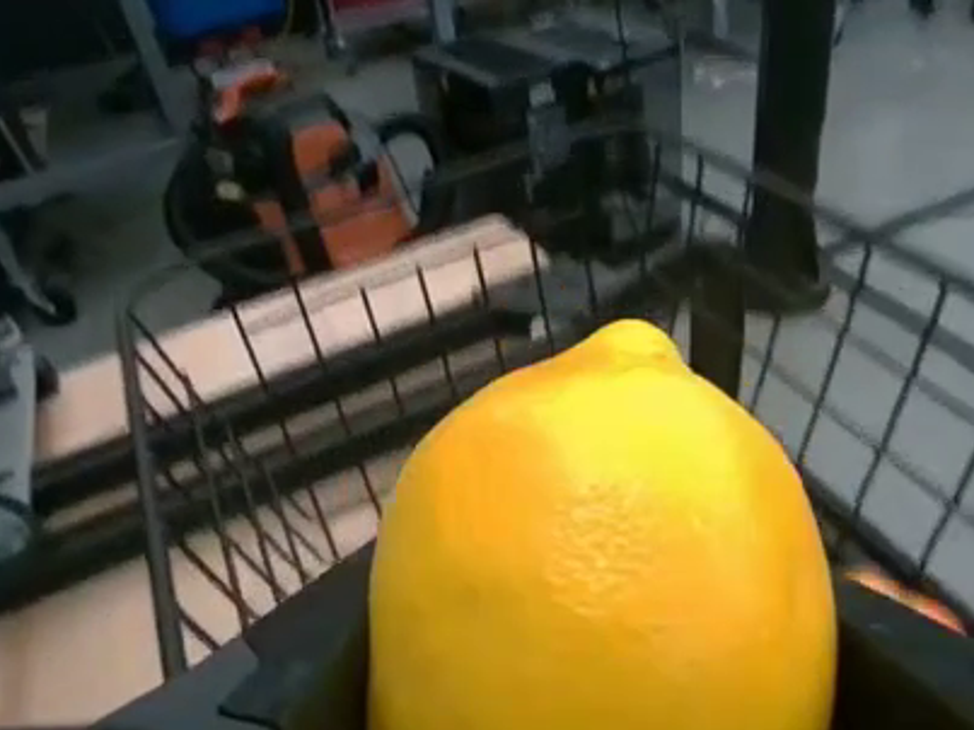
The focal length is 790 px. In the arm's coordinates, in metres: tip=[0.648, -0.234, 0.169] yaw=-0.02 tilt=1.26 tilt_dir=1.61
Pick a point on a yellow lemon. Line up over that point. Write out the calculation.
Yellow lemon: at (598, 605)
Spot straight below the gripper: (593, 572)
Gap right in the picture: about 0.002 m
Gap up in the picture: about -0.030 m
Picture right, in the arm's axes = (cos(yaw), sin(yaw)) = (cos(-0.02), sin(-0.02)) = (1.000, -0.020)
Picture up, in the arm's axes = (-sin(yaw), cos(yaw)) = (0.020, 1.000)
Move = gap right * picture right + gap up * picture up = 0.002 * (1.000, -0.020) + (-0.030) * (0.020, 1.000) = (0.001, -0.030) m
New position = tip + move = (0.648, -0.234) + (0.001, -0.030) = (0.649, -0.264) m
Distance to move = sqrt(0.001^2 + (-0.030)^2) = 0.030 m
Lined up to begin with (within 0.02 m)? 0.030 >= 0.02, so no
